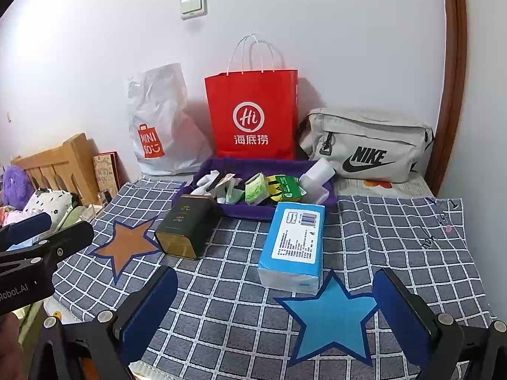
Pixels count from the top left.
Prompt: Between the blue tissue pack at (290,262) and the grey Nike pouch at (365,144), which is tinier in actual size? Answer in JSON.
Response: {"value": "blue tissue pack"}

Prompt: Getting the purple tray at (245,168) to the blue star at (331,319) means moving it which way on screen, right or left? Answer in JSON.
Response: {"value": "right"}

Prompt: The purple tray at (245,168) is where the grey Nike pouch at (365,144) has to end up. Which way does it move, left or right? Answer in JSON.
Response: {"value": "left"}

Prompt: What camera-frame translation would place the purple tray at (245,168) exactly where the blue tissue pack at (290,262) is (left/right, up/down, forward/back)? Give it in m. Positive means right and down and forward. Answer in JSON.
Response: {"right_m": 0.107, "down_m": 0.181, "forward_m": -0.311}

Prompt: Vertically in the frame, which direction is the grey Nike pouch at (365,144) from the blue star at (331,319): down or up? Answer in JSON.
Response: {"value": "up"}

